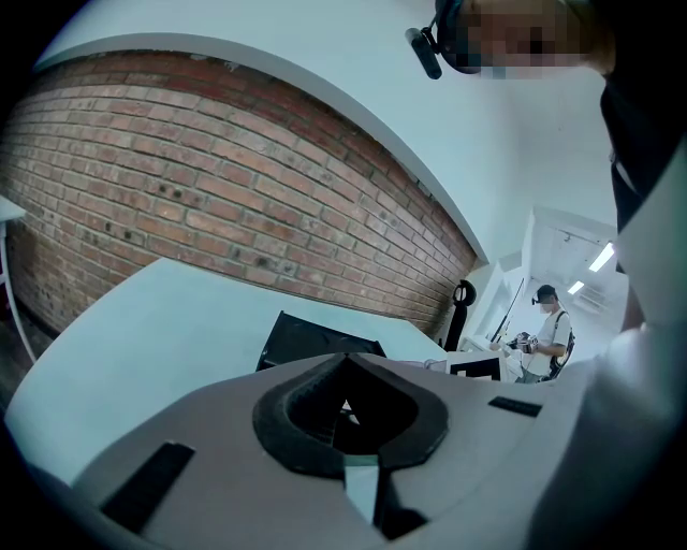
1. Need depth of point (201, 200) from the camera. Answer in cm. Leave out the unit.
36.9
2. What's the as-the-crow-flies distance from the black box located at (311, 339) to point (261, 210) (cm)? Leave out the unit.
42.2
3. Depth of the black box located at (311, 339) from the viewer (cm)? Leave out the unit.
29.0
4. camera to point (212, 324) distance pls
Answer in cm. Leave out the unit.
27.7
